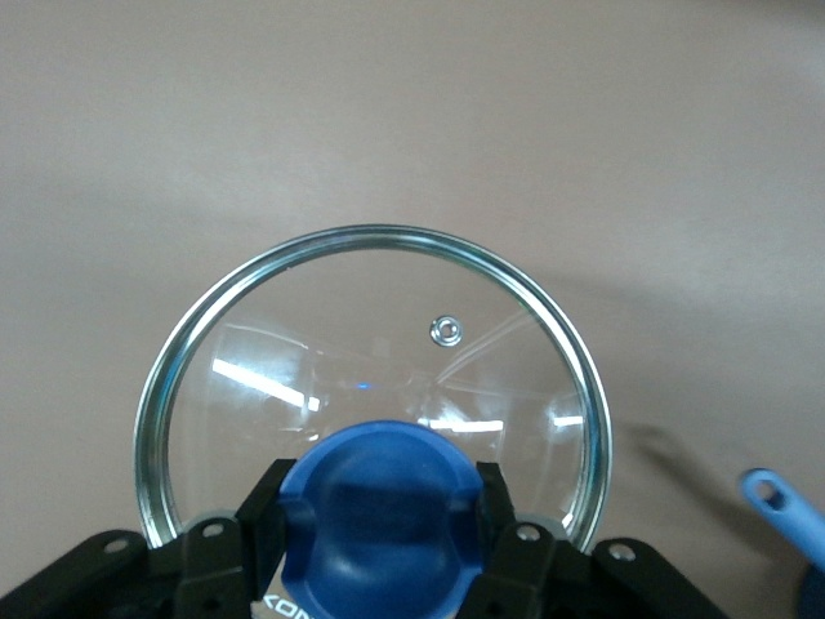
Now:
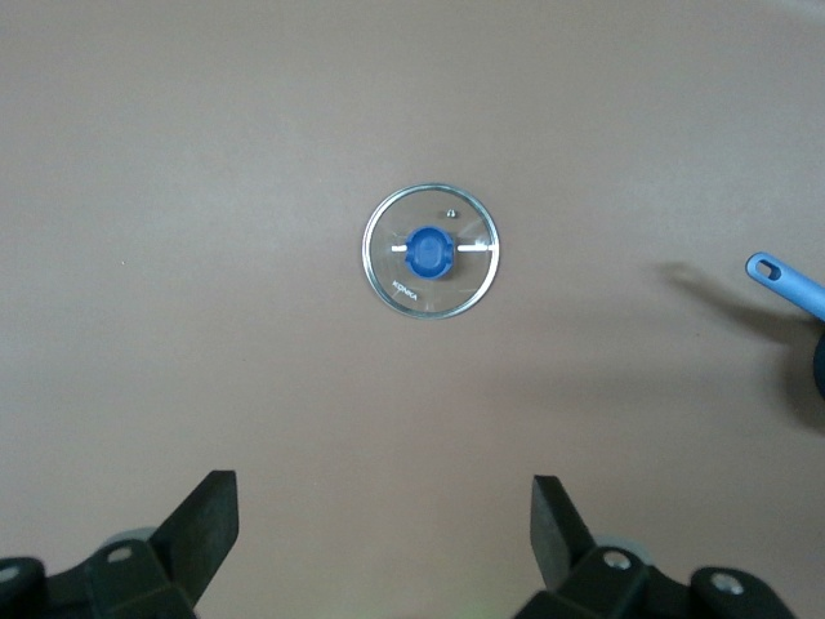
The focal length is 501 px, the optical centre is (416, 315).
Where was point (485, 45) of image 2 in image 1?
[453, 91]
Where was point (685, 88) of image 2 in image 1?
[709, 203]
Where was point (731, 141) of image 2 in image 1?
[755, 285]
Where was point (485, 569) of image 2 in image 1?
out of view
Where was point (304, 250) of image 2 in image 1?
[170, 314]
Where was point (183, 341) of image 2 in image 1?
out of view
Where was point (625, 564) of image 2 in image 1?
on the gripper
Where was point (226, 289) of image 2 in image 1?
[62, 342]
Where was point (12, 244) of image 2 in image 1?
out of view
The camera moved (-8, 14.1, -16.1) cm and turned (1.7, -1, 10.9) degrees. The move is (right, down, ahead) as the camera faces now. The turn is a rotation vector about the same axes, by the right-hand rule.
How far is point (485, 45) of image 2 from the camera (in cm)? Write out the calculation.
Same point in image 1: (453, 91)
Lens distortion: small
Without the rotation = (453, 91) rotated by (-1.7, 1, -10.9) degrees = (420, 105)
Parallax in x = 420 − 485 = -65 px
Pixels from centre = 420 − 416 = 4 px
Depth = (focal length × move right − pixels from centre × move ahead) ÷ parallax = (501 × (-8) − 4 × (-16.1)) ÷ (-65) = (-4008 − (-64.4)) ÷ (-65) = -3943.6 ÷ (-65) = 60.7 cm
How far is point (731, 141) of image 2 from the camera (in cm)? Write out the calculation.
Same point in image 1: (755, 285)
Lens distortion: small
Without the rotation = (755, 285) rotated by (-1.7, 1, -10.9) degrees = (756, 235)
Parallax in y = 235 − 141 = 94 px
Pixels from centre = 235 − 315 = -80 px
Depth = (focal length × move down − pixels from centre × move ahead) ÷ parallax = (501 × 14.1 − (-80) × (-16.1)) ÷ 94 = (7064.1 − 1288) ÷ 94 = 5776.1 ÷ 94 = 61.4 cm
